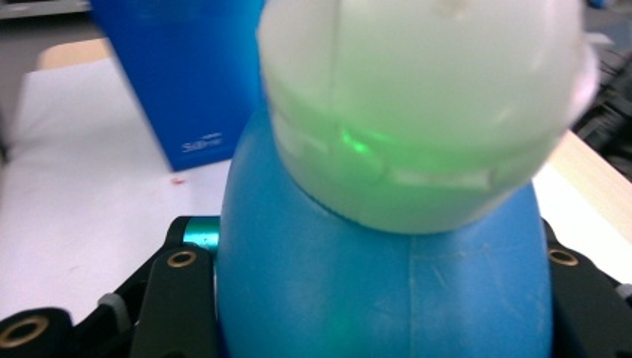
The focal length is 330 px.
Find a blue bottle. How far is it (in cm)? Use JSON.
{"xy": [336, 288], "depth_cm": 6.0}
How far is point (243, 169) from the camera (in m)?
0.079
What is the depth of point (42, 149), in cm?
31.1
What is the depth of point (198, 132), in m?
0.273
